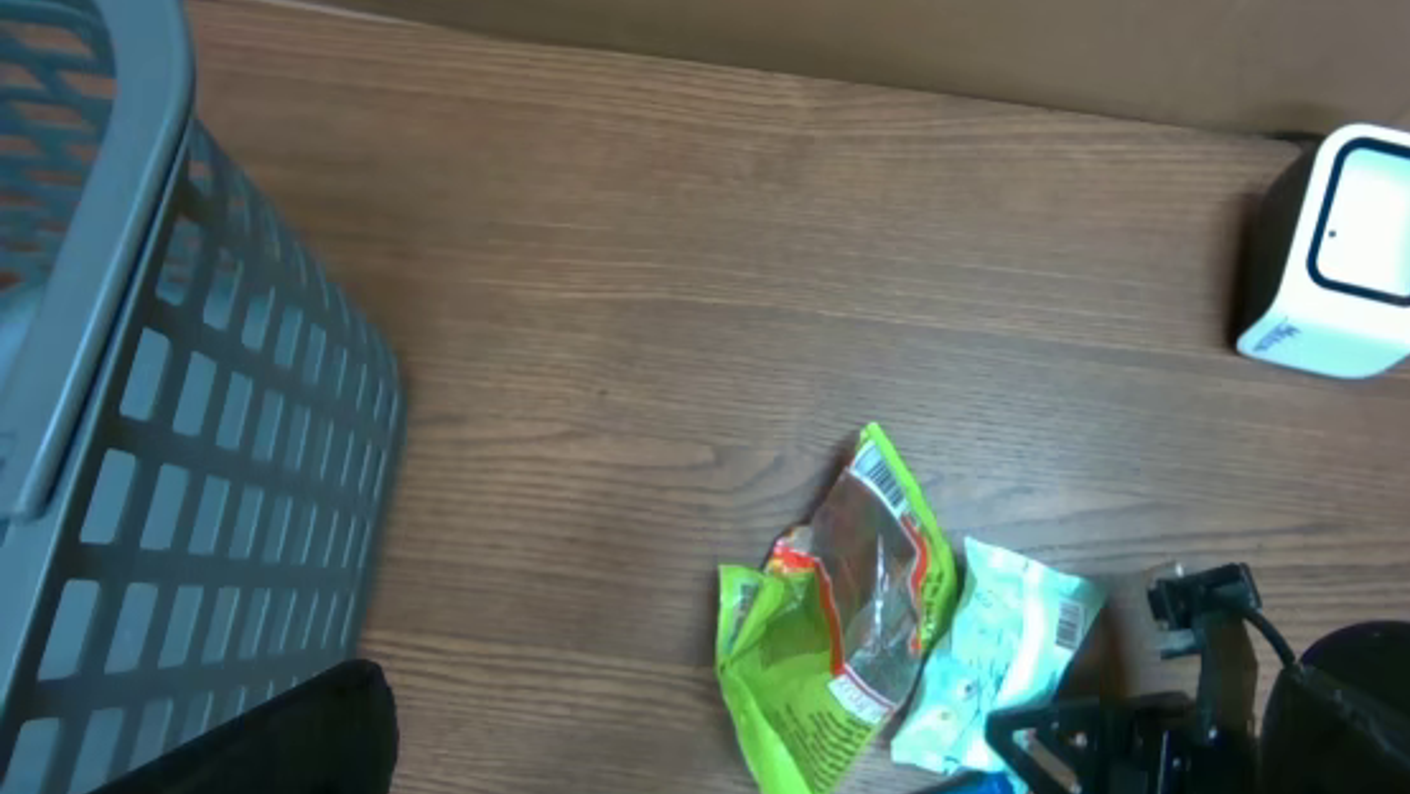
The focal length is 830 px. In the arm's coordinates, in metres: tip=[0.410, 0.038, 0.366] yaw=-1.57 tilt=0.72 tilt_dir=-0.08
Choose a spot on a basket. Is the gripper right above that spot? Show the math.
Basket: at (199, 388)
Going straight down, the gripper lands at: (765, 656)
Error right in the image ≈ -0.191 m
Error up in the image ≈ 0.085 m
Image right, in the arm's axes = (cos(yaw), sin(yaw)) = (cos(-1.57), sin(-1.57)) = (0.001, -1.000)
Image up, in the arm's axes = (-sin(yaw), cos(yaw)) = (1.000, 0.001)
Move = error right × image right + error up × image up = -0.191 × (0.001, -1.000) + 0.085 × (1.000, 0.001) = (0.085, 0.191) m
Target = tip + move = (0.410, 0.038) + (0.085, 0.191) = (0.495, 0.229) m
Distance to move = √(0.085² + 0.191²) = 0.209 m
Lined up (within 0.02 m)? 0.209 ≥ 0.02, so no
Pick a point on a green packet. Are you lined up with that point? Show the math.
Green packet: at (833, 619)
Going straight down, the gripper lands at: (765, 656)
Error right in the image ≈ 0.032 m
Error up in the image ≈ 0.018 m
Image right, in the arm's axes = (cos(yaw), sin(yaw)) = (cos(-1.57), sin(-1.57)) = (0.001, -1.000)
Image up, in the arm's axes = (-sin(yaw), cos(yaw)) = (1.000, 0.001)
Move = error right × image right + error up × image up = 0.032 × (0.001, -1.000) + 0.018 × (1.000, 0.001) = (0.018, -0.032) m
Target = tip + move = (0.410, 0.038) + (0.018, -0.032) = (0.428, 0.006) m
Distance to move = √(0.018² + (-0.032)²) = 0.037 m
Lined up (within 0.02 m)? 0.037 ≥ 0.02, so no
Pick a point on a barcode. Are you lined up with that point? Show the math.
Barcode: at (874, 474)
Going straight down, the gripper lands at: (765, 656)
Error right in the image ≈ 0.053 m
Error up in the image ≈ 0.092 m
Image right, in the arm's axes = (cos(yaw), sin(yaw)) = (cos(-1.57), sin(-1.57)) = (0.001, -1.000)
Image up, in the arm's axes = (-sin(yaw), cos(yaw)) = (1.000, 0.001)
Move = error right × image right + error up × image up = 0.053 × (0.001, -1.000) + 0.092 × (1.000, 0.001) = (0.092, -0.053) m
Target = tip + move = (0.410, 0.038) + (0.092, -0.053) = (0.502, -0.015) m
Distance to move = √(0.092² + (-0.053)²) = 0.106 m
Lined up (within 0.02 m)? 0.106 ≥ 0.02, so no
